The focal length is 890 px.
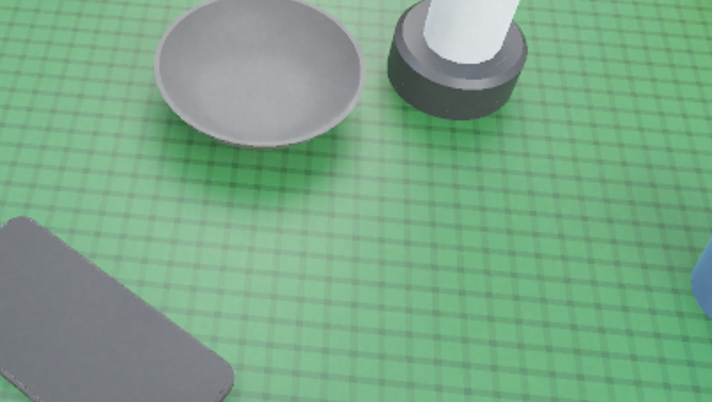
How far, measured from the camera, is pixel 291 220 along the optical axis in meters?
0.499

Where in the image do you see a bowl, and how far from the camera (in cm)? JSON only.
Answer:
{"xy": [259, 69], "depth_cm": 55.8}

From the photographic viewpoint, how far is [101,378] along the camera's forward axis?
417mm

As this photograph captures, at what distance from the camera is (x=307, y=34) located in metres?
0.566

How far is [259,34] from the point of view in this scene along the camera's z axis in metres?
0.568

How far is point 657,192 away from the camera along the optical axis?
55.0 centimetres

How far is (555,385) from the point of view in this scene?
1.524 feet

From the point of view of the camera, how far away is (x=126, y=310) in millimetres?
441

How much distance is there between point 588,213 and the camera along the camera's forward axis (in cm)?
53.3

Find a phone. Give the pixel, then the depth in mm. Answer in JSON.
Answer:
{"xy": [80, 346], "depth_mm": 425}

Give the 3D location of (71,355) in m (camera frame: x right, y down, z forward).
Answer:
(-0.140, 0.076, 0.422)

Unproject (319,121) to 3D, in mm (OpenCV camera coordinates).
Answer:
(-22, -47, 531)
